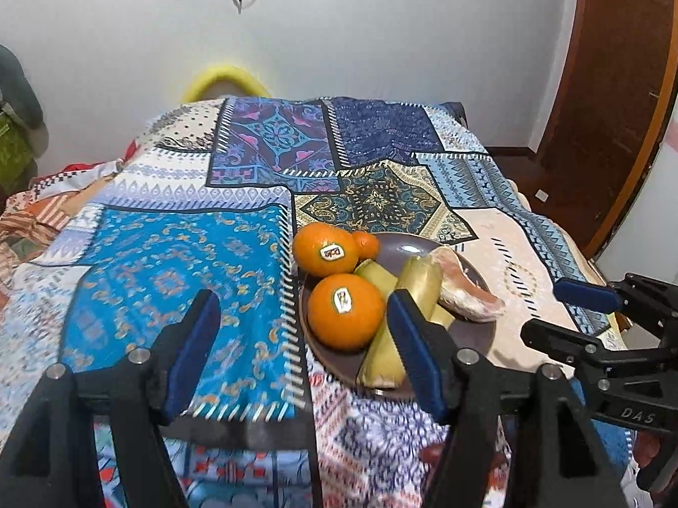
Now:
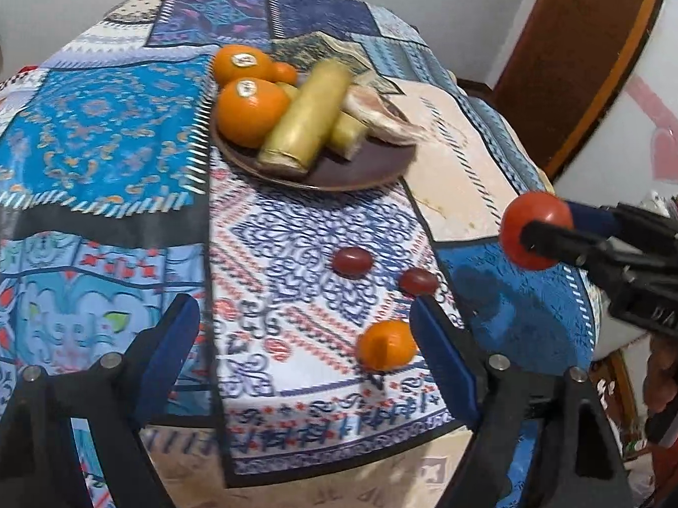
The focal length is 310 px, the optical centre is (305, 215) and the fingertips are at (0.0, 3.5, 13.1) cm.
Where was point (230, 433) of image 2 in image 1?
out of view
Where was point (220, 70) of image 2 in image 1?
[305, 260]
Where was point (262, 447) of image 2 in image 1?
out of view
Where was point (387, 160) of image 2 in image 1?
[470, 340]
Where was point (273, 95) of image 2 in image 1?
[369, 305]
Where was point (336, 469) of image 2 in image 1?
out of view
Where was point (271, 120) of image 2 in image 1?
[368, 333]
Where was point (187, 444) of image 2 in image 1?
out of view
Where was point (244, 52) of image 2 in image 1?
[331, 240]
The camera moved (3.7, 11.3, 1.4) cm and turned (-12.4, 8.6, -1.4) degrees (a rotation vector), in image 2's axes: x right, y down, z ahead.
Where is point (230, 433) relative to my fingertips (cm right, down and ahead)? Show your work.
Same point in image 1: out of view, so can't triangulate
Depth ≈ 12.6 cm
Right of the camera ≈ -3.8 cm
Down from the camera ≈ 11.2 cm
Offset = (right, down, depth) - fingertips = (-3.8, 11.2, 12.6) - (0.0, 3.5, 13.1) = (-3.8, 7.7, -0.5) cm
If I closed now, would that point be between the fingertips? no
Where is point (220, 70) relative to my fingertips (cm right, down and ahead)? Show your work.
Same point in image 1: (305, 260)
Lens distortion: too large to triangulate
Depth ≈ 25.1 cm
Right of the camera ≈ -7.7 cm
Down from the camera ≈ -13.2 cm
Offset = (right, down, depth) - fingertips = (-7.7, -13.2, 25.1) - (0.0, 3.5, 13.1) = (-7.7, -16.7, 12.0) cm
If I closed now, would that point be between the fingertips? no
